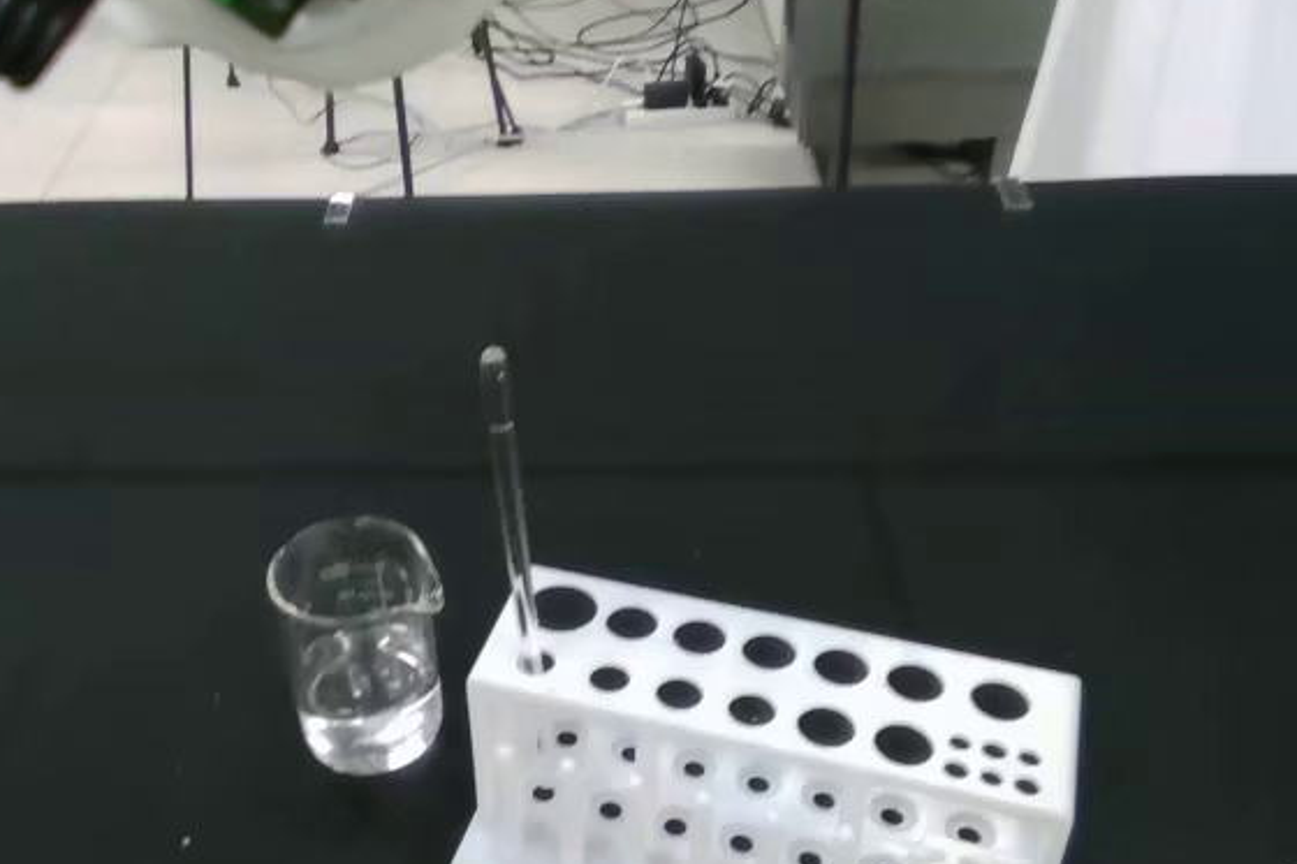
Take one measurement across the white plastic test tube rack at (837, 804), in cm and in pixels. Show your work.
Actual span ≈ 22.7 cm
Edges: (472, 731), (1062, 853)
Apparent span = sqrt((1062 - 472)^2 + (853 - 731)^2) = 602 px
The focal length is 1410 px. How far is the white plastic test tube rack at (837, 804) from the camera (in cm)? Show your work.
Distance from the camera = focal length * actual span / apparent span = 1410 * 22.7 / 602 = 53.2 cm
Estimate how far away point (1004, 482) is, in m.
0.780
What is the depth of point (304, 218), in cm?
104.9
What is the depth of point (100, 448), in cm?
83.1
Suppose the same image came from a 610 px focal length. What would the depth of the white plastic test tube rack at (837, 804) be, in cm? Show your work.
Distance from the camera = focal length * actual span / apparent span = 610 * 22.7 / 602 = 23.0 cm
